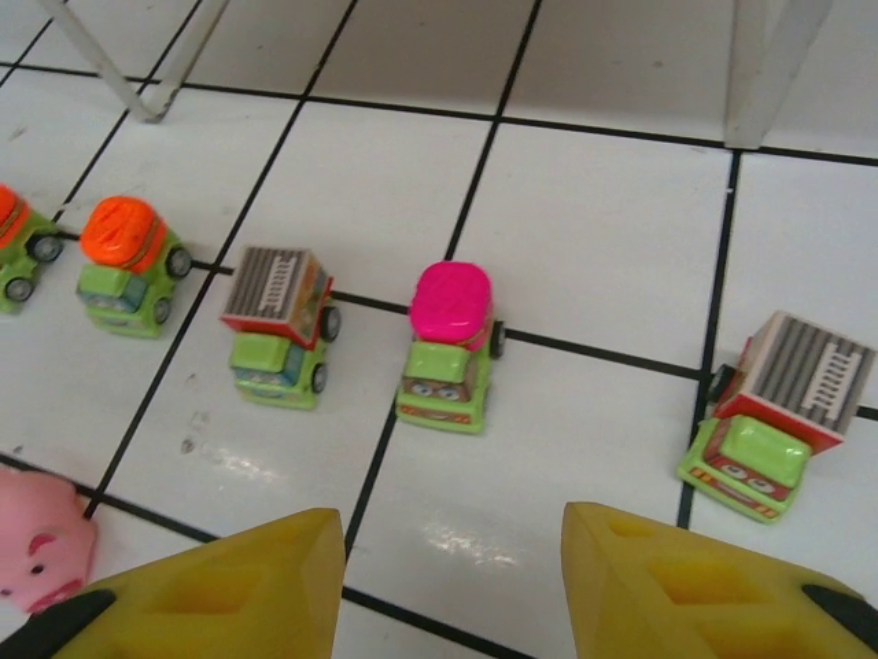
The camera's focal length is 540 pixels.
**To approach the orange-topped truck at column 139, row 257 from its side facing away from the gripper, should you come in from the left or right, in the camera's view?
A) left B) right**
A) left

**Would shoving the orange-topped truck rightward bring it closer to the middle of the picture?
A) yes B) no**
A) yes

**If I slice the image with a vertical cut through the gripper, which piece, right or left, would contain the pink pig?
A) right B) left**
B) left

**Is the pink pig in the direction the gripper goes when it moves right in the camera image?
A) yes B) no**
B) no

